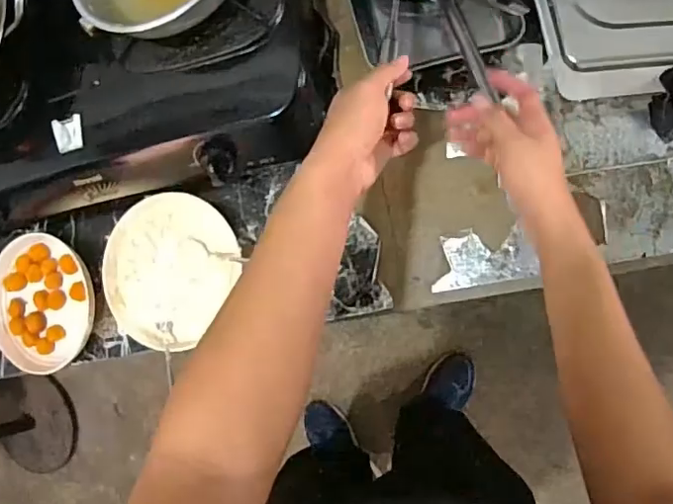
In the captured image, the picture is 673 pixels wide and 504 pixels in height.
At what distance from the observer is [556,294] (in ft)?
1.547

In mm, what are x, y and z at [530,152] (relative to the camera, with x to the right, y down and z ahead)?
(161, -85, 486)

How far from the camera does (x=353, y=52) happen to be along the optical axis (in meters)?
0.722

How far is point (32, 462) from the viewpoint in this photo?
1674 millimetres

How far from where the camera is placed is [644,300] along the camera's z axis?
1411 millimetres

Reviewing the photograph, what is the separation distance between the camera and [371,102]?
0.506 meters

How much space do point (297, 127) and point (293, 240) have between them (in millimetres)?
280

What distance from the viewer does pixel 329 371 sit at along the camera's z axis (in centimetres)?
153.5

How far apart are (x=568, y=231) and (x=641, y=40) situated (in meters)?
0.265

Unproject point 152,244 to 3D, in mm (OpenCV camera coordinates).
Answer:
(-236, -12, 754)

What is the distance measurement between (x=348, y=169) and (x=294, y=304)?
12.3 centimetres

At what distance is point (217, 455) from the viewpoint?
0.352m

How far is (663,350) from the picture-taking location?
1388 mm

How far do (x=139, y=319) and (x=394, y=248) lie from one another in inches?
13.35

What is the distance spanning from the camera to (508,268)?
2.240 feet

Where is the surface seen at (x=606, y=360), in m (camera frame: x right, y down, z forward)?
(0.206, 0.082, 0.427)
